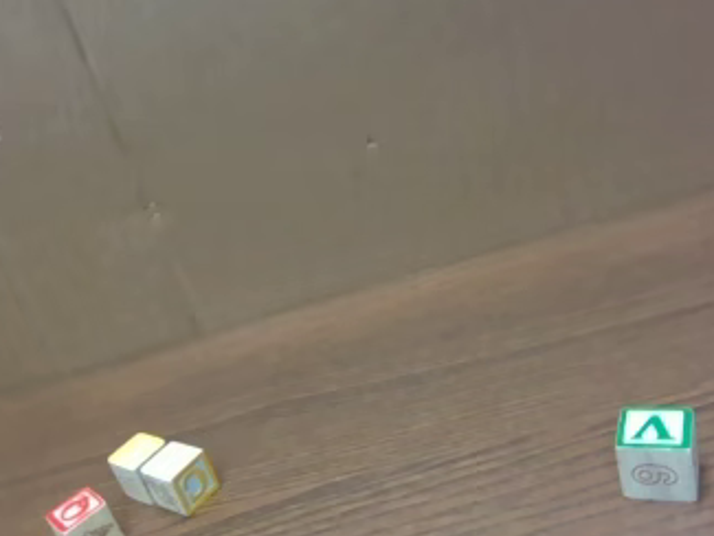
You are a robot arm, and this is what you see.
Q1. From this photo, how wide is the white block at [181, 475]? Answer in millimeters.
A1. ~44 millimeters

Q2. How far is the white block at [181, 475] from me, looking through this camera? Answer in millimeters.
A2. ~422 millimeters

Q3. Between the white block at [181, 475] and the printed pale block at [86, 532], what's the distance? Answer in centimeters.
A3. ~6 centimeters

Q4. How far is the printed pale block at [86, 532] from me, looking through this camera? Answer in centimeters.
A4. ~41 centimeters

